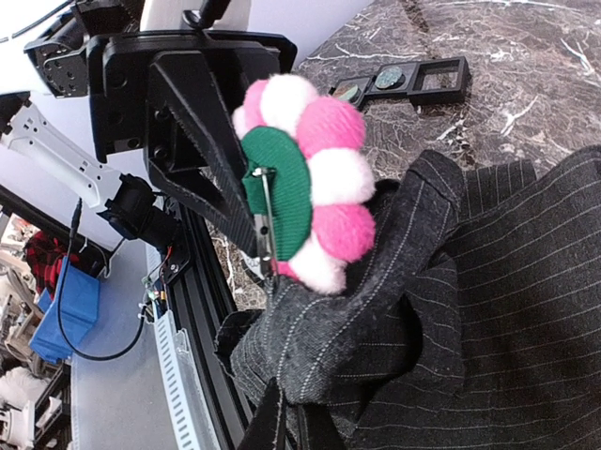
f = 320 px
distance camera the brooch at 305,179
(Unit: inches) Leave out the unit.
3.2
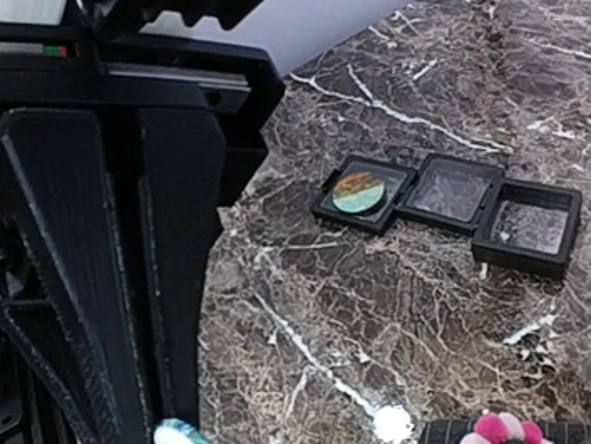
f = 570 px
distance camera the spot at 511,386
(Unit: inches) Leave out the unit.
13.1
